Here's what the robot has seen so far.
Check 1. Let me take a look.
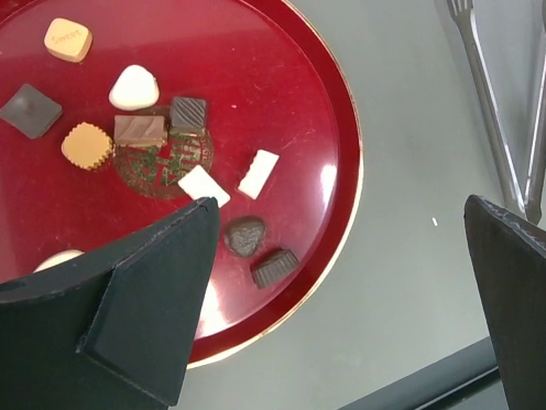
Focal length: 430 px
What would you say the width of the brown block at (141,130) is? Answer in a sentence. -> The real-world width of the brown block at (141,130) is close to 0.9 inches.
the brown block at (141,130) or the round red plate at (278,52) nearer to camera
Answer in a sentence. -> Of the brown block at (141,130) and the round red plate at (278,52), nearest the camera position is the brown block.
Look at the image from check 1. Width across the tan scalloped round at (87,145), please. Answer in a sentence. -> To grasp the tan scalloped round at (87,145), the gripper must open about 1.1 inches.
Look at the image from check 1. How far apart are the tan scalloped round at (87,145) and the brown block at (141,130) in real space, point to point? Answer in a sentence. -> In the real scene, the tan scalloped round at (87,145) and the brown block at (141,130) are separated by 1.4 inches, point to point.
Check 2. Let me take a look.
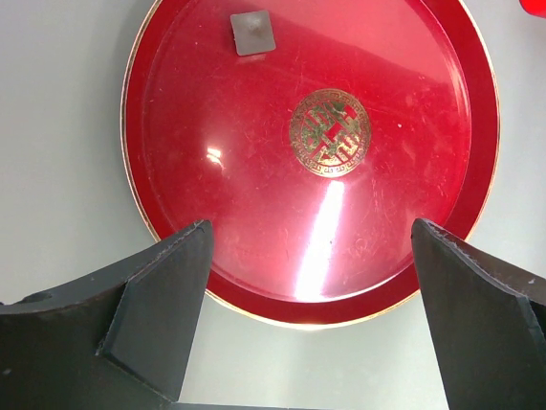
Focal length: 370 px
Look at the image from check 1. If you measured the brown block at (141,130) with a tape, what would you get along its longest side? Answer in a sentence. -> The true length of the brown block at (141,130), not its pixel size, is 1.4 inches.
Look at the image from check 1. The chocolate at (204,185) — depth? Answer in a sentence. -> As far as I can tell, the chocolate at (204,185) is 12.4 inches from the camera.
